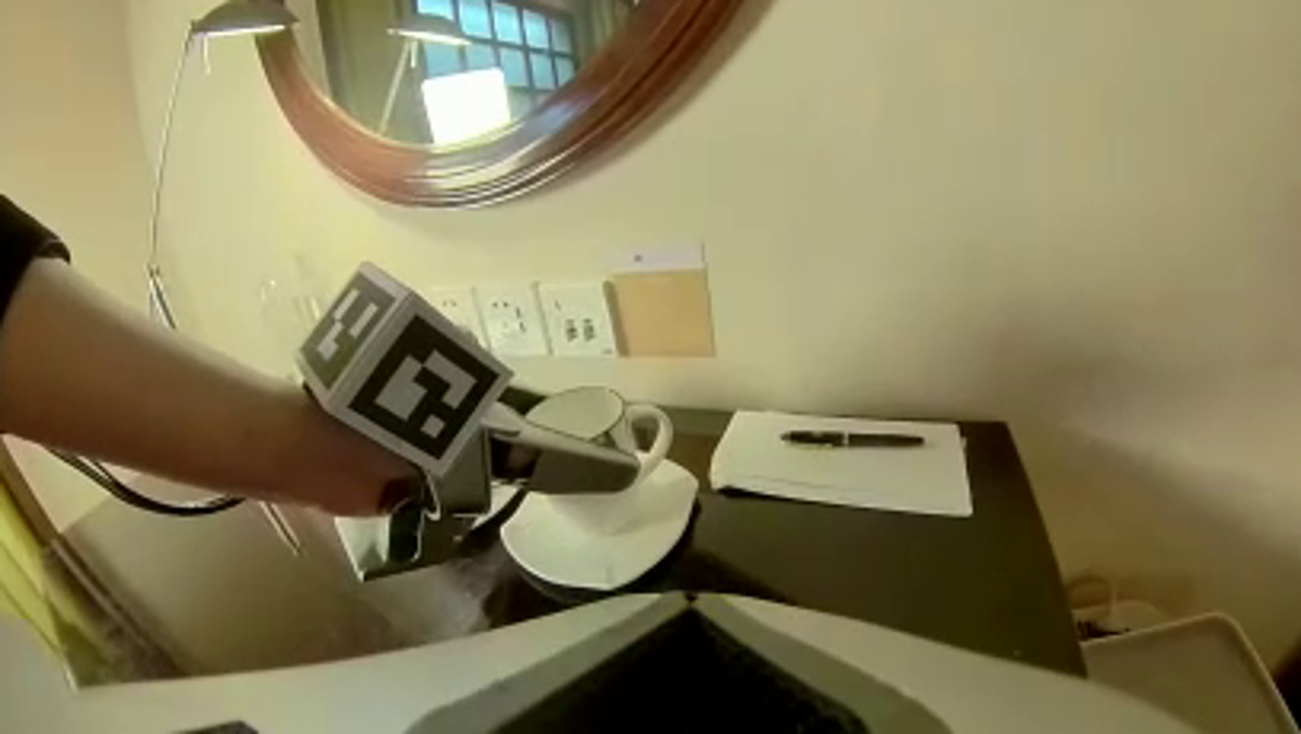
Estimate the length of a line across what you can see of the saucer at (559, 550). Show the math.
Physical size ≈ 13.7 cm
Edge pixels: (513, 556), (690, 513)
Size in the image = √((690 - 513)² + (556 - 513)²) = 182 px
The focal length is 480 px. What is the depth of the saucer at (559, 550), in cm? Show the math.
Depth = focal length · physical size / size in the image = 480 · 13.7 / 182 = 36.1 cm
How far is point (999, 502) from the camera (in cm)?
31.5
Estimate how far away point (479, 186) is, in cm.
46.9
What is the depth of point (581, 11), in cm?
37.0
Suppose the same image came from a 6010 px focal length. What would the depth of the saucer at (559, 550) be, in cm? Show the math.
Depth = focal length · physical size / size in the image = 6010 · 13.7 / 182 = 452.4 cm
